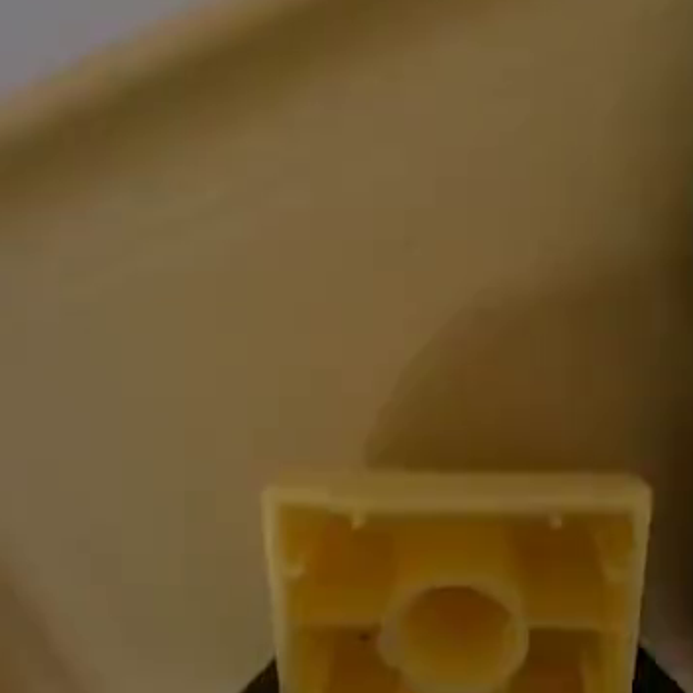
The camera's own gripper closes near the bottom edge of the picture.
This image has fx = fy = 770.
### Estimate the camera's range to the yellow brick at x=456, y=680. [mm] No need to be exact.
69 millimetres

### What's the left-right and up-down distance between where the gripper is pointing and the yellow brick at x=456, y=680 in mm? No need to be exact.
0 millimetres left, 20 millimetres up

